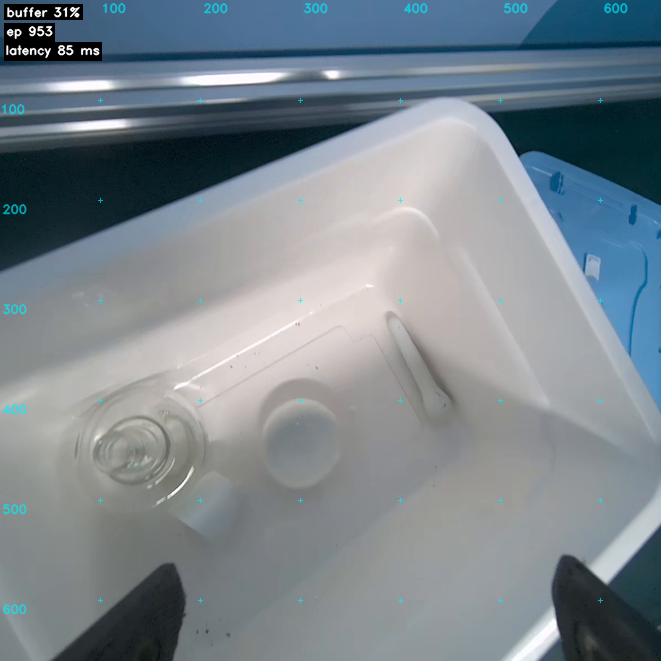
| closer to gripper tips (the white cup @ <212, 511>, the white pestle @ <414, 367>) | the white cup |
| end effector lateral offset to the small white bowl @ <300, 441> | left by 5 centimeters |
